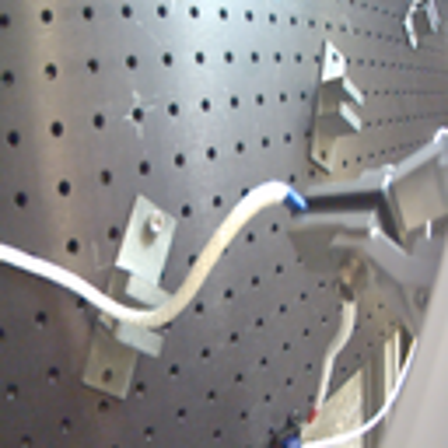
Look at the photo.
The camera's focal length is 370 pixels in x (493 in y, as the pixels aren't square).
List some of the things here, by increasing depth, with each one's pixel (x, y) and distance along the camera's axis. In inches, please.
silver metal bracket: [110, 365]; 7.9 in
silver metal bracket: [334, 113]; 11.4 in
silver metal bracket: [421, 15]; 16.5 in

